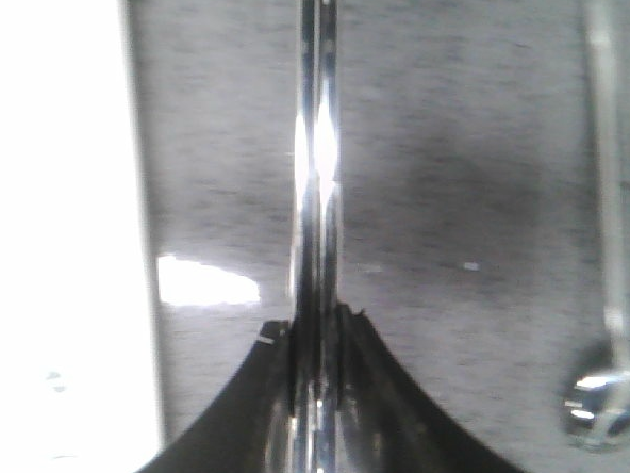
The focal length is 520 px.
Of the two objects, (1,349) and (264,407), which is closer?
(264,407)

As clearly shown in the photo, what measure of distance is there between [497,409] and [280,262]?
0.109 m

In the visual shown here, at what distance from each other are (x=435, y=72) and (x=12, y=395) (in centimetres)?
20.5

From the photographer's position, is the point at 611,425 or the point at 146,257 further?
the point at 611,425

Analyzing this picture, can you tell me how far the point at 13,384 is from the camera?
0.205m

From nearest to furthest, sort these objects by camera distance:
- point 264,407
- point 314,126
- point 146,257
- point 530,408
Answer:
point 264,407 < point 314,126 < point 146,257 < point 530,408

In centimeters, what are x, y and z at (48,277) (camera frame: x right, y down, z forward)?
(-10.1, 1.5, 20.0)

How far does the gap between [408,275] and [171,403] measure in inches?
4.21

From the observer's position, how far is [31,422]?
208mm

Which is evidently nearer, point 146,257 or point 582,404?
point 146,257

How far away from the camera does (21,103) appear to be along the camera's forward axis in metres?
0.189

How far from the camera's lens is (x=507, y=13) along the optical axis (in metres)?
0.198

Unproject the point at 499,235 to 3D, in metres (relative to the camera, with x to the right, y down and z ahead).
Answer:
(0.074, 0.000, 0.211)

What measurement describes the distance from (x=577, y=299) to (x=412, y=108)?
10.3cm

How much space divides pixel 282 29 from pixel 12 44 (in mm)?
97

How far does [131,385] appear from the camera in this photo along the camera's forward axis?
208 mm

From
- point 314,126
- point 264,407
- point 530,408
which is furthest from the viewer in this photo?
point 530,408

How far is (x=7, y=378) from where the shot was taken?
205 millimetres

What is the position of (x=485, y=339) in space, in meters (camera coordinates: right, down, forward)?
(0.070, 0.042, 0.218)

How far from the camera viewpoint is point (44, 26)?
0.186 meters

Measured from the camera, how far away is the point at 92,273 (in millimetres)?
201

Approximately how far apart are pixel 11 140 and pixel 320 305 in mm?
150

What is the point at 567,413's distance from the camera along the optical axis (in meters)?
0.225
